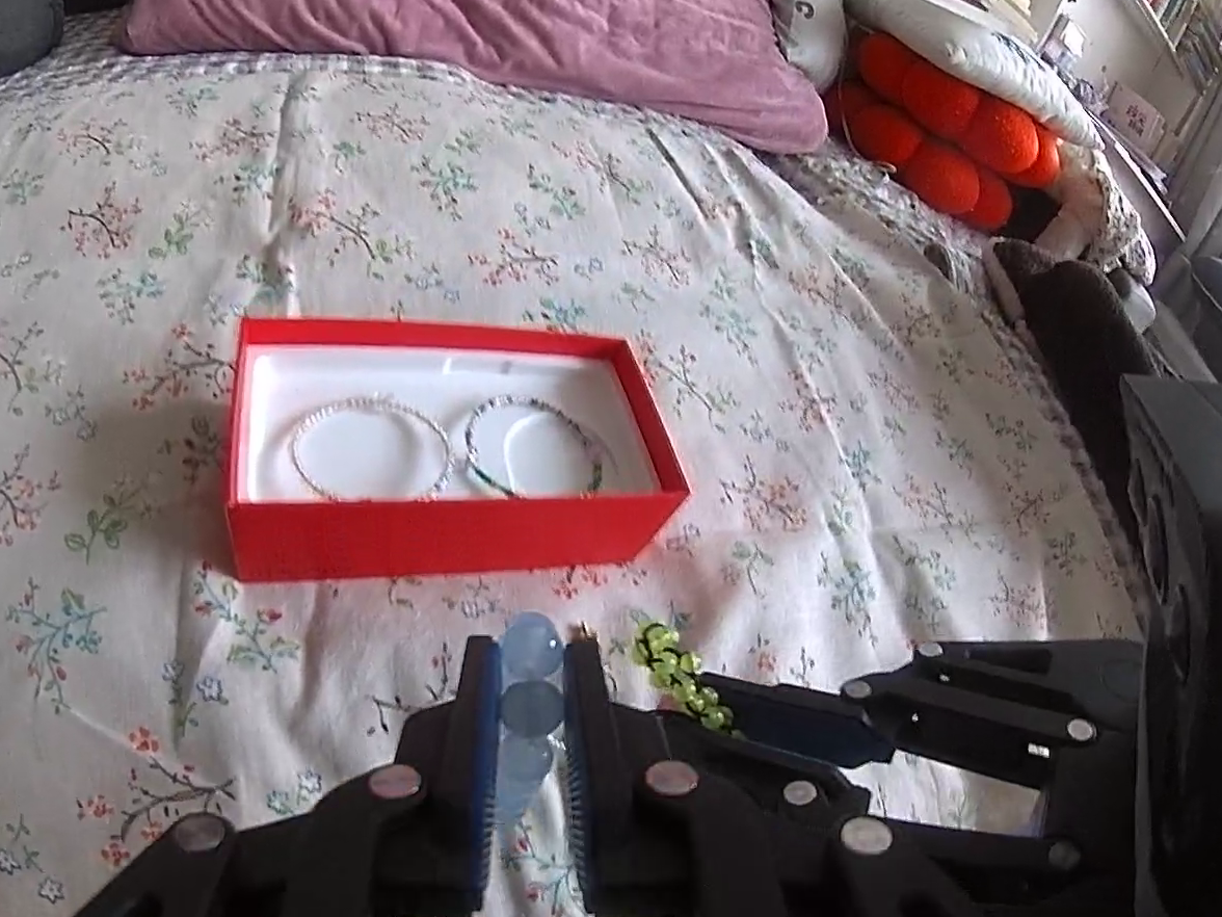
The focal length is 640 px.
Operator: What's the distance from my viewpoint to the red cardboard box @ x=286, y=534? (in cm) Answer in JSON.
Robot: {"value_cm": 21.3}
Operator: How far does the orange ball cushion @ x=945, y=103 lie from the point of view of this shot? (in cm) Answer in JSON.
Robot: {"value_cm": 62.1}
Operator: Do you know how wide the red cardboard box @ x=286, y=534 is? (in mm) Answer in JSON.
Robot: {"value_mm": 108}
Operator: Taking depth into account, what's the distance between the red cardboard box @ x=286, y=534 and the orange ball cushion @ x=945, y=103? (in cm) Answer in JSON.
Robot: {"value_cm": 96.1}
